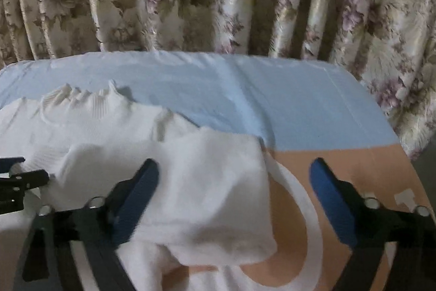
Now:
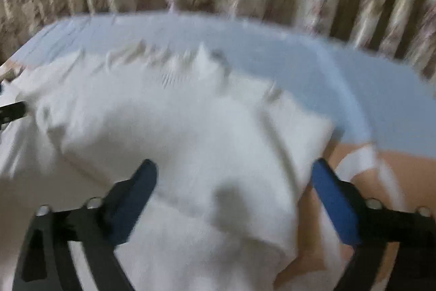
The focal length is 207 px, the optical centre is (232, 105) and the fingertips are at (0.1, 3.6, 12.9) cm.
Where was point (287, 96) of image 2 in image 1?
[178, 117]
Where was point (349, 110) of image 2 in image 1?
[245, 119]
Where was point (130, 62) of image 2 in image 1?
[58, 103]
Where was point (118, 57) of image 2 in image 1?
[50, 100]
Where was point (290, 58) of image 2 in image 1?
[192, 79]
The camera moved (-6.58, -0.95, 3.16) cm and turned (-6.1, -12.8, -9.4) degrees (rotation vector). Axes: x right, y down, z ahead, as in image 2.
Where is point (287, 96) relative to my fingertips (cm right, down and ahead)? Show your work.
Same point in image 1: (178, 117)
Lens distortion: small
Without the rotation = (178, 117) rotated by (6.1, 12.8, 9.4) degrees = (226, 90)
Parallax in x = 226 − 287 = -61 px
Pixels from centre = 226 − 232 = -6 px
Depth = (focal length × move right − pixels from centre × move ahead) / parallax = (207 × (-6.58) − (-6) × 3.16) / (-61) = (-1362.06 − (-18.96)) / (-61) = -1343.1 / (-61) = 22.0 cm
Right of the camera ≈ 6.0 cm
Down from the camera ≈ -1.0 cm
From the fingertips = (right, down, depth) − fingertips = (6.0, -1.0, 22.0) − (0.1, 3.6, 12.9) = (5.9, -4.6, 9.1) cm
Is that point where the fingertips would close? no
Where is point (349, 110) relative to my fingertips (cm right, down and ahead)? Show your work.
Same point in image 1: (245, 119)
Lens distortion: too large to triangulate
Estimated depth ≈ 21.5 cm
Right of the camera ≈ 13.7 cm
Down from the camera ≈ 0.6 cm
From the fingertips = (right, down, depth) − fingertips = (13.7, 0.6, 21.5) − (0.1, 3.6, 12.9) = (13.6, -3.0, 8.6) cm
Is that point where the fingertips would close? no
